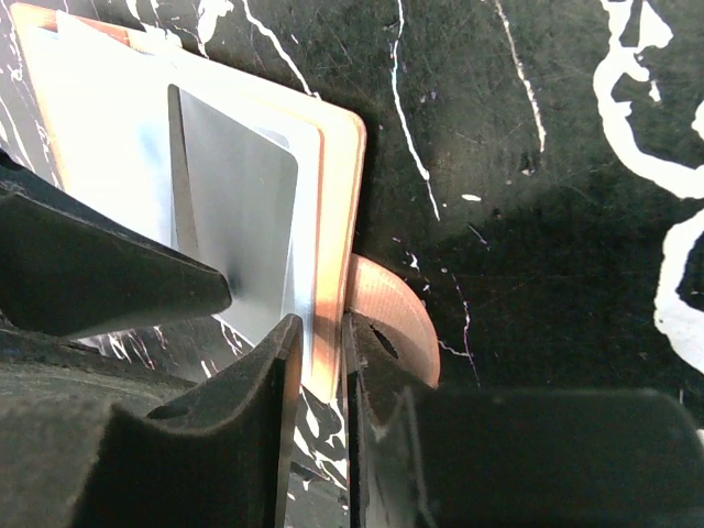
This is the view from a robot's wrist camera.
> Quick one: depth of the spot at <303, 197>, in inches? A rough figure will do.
approx. 5 in
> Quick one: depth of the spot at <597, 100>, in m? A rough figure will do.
approx. 0.08 m
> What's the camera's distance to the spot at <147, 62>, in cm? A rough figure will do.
approx. 16 cm
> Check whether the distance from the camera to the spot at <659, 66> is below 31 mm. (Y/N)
N
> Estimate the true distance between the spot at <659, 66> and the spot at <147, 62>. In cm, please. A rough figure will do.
approx. 15 cm
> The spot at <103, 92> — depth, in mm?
approx. 185 mm
